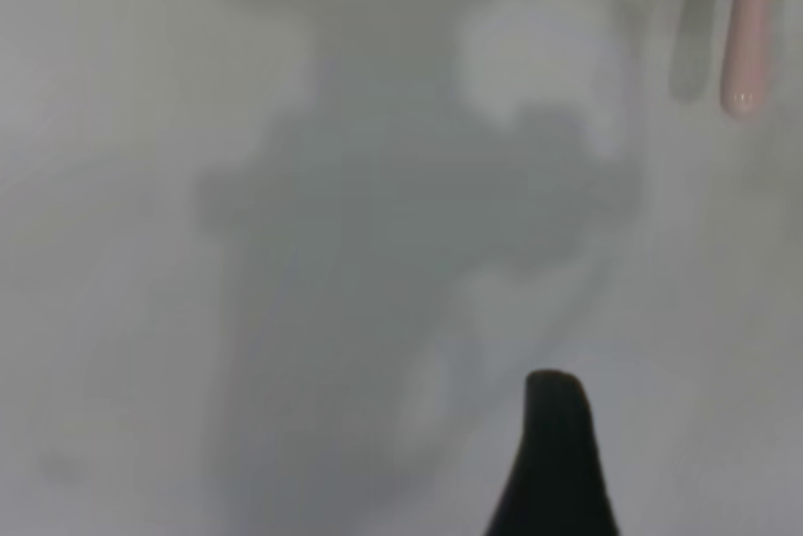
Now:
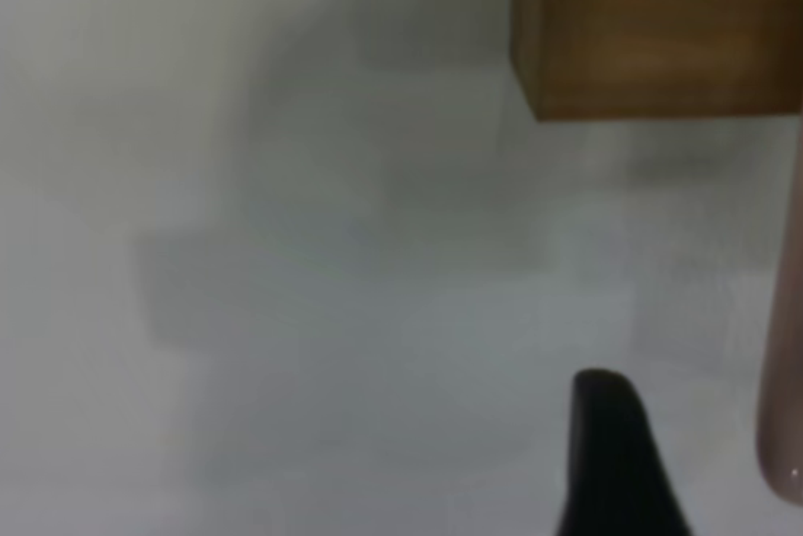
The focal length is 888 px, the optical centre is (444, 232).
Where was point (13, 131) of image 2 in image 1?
[386, 5]
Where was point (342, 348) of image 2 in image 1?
[515, 136]
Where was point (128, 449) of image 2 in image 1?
[399, 183]
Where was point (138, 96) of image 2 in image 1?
out of view
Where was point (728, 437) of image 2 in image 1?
[706, 211]
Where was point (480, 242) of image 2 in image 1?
[590, 84]
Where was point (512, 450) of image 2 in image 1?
[594, 207]
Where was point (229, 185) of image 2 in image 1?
[476, 42]
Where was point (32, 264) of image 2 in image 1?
[378, 72]
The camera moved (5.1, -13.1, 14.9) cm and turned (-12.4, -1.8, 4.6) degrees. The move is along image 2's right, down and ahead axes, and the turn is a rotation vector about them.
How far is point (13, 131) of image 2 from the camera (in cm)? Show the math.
Match in image 1: (386, 5)
Lens distortion: small
Corrected for the turn = (386, 5) rotated by (12.4, 1.8, -4.6) degrees = (383, -210)
Disparity in x = 383 − 13 = 370 px
Pixels from centre = 383 − 444 = -61 px
Depth = (focal length × move right − pixels from centre × move ahead) / disparity = (888 × 5.1 − (-61) × 14.9) / 370 = (4528.8 − (-908.9)) / 370 = 5437.7 / 370 = 14.7 cm
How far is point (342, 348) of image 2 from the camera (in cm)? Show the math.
Match in image 1: (515, 136)
Lens distortion: small
Corrected for the turn = (515, 136) rotated by (12.4, 1.8, -4.6) degrees = (531, -74)
Disparity in y = -74 − 348 = -422 px
Pixels from centre = -74 − 232 = -306 px
Depth = (focal length × move down − pixels from centre × move ahead) / disparity = (888 × (-13.1) − (-306) × 14.9) / (-422) = (-11632.8 − (-4559.4)) / (-422) = -7073.4 / (-422) = 16.8 cm
